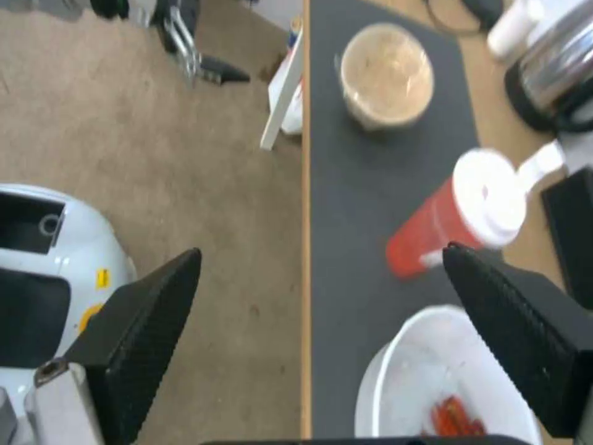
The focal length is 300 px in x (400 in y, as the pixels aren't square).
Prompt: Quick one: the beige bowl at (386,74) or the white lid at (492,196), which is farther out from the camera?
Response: The beige bowl

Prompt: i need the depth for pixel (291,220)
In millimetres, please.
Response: 1367 mm

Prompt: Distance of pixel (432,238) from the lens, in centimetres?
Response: 38.8 cm

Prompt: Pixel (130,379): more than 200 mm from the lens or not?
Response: No

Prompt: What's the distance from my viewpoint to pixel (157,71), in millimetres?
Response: 1362 mm

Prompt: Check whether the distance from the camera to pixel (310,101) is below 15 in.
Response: No

